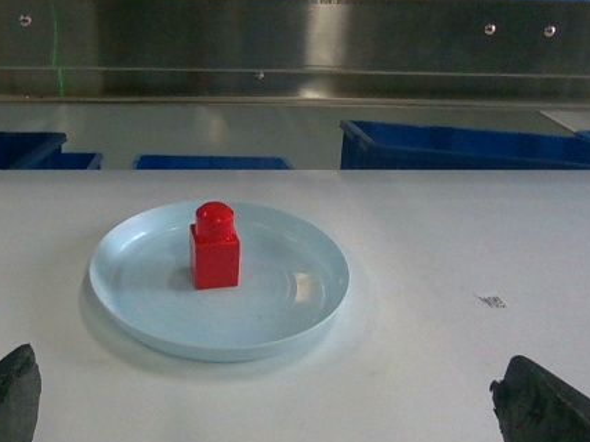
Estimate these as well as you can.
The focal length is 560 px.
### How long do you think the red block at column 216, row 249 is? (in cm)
Looks like 6.2 cm.

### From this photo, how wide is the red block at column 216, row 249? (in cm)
I'd say 3.2 cm.

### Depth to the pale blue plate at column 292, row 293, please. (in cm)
Its depth is about 39.7 cm.

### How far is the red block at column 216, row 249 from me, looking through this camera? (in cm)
The red block at column 216, row 249 sits about 38.2 cm away.

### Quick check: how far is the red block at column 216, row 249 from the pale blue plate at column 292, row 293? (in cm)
Roughly 6.5 cm in a straight line.

